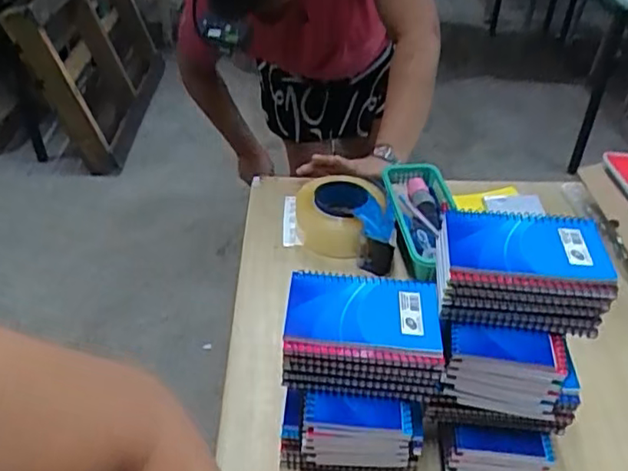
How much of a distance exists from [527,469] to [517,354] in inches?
5.76

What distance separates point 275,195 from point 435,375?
575 mm

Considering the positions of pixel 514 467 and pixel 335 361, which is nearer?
pixel 335 361

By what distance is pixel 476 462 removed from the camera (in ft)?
1.87

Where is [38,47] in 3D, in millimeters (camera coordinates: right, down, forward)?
(-1098, -746, 2434)

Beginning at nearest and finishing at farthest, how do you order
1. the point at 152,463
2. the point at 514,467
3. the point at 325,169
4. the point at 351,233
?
the point at 152,463 → the point at 514,467 → the point at 351,233 → the point at 325,169

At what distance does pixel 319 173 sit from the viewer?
3.297ft

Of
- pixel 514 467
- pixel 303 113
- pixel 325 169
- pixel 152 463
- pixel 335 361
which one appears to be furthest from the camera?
pixel 303 113

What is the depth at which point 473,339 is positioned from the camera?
1.676ft

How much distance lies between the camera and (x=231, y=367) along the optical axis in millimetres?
742

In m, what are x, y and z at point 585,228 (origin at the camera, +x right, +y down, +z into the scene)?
(0.238, -0.006, 0.537)

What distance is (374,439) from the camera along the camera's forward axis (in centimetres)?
51.6

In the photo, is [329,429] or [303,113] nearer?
[329,429]

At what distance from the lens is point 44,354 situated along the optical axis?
291 mm

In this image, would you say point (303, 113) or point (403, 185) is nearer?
point (403, 185)

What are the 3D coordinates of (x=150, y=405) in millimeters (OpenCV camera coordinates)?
(-85, 89, 319)

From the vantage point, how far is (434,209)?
912mm

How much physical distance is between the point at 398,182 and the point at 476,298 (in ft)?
1.72

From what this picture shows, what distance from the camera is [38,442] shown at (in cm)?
26.5

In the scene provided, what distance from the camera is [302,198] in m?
0.89

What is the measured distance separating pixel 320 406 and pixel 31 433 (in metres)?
0.29

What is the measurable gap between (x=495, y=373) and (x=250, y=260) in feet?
1.38

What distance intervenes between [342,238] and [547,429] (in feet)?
1.25
